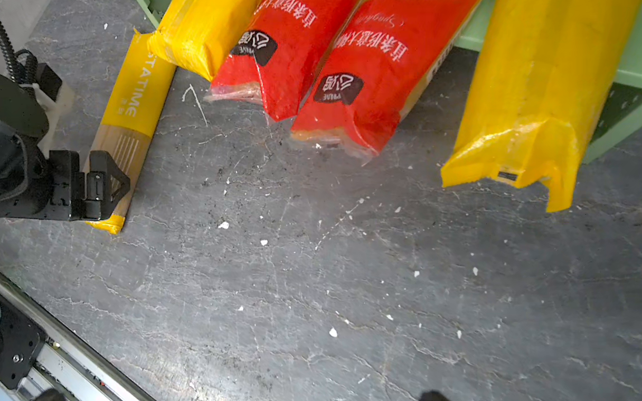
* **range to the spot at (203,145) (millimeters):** 429
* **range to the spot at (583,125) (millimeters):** 233
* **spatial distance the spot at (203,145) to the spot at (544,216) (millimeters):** 362
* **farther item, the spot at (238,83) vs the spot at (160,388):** spot at (160,388)
